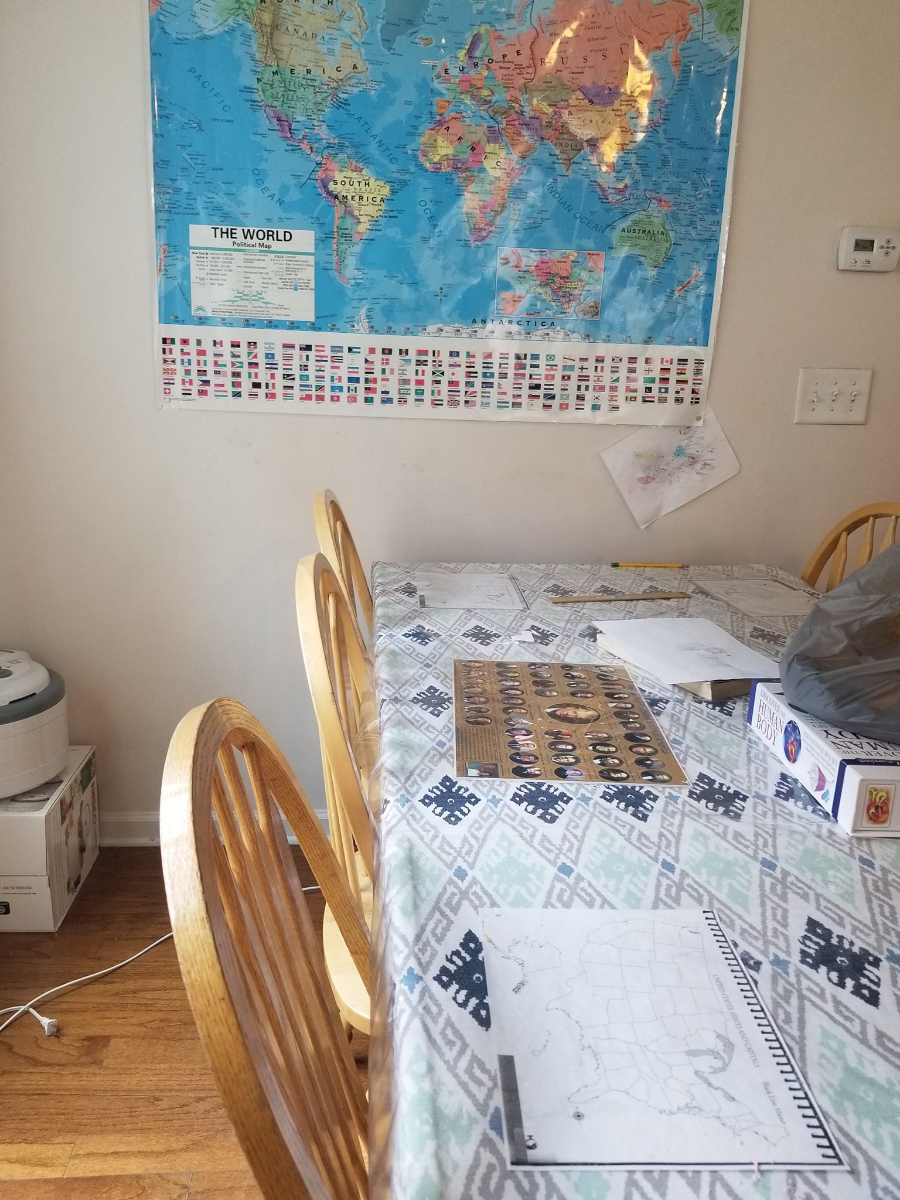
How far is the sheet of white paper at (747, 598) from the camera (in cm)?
175.5
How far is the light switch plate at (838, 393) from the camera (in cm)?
204.1
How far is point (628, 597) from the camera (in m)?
1.693
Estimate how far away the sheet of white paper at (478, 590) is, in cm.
171.2
